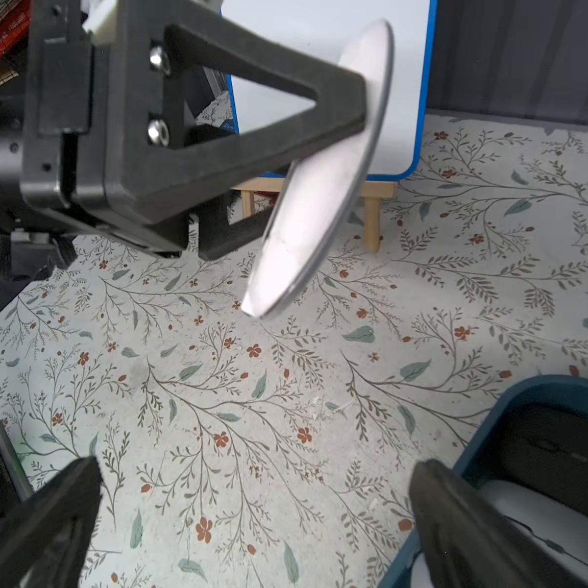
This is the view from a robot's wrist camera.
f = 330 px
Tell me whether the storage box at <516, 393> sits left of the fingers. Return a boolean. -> false
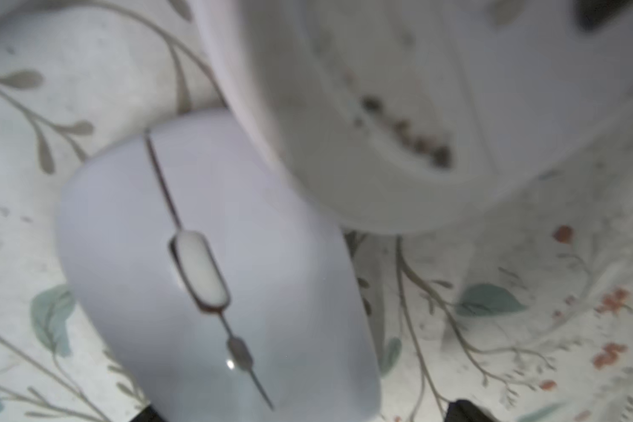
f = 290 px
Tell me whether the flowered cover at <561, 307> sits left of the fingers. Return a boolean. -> false
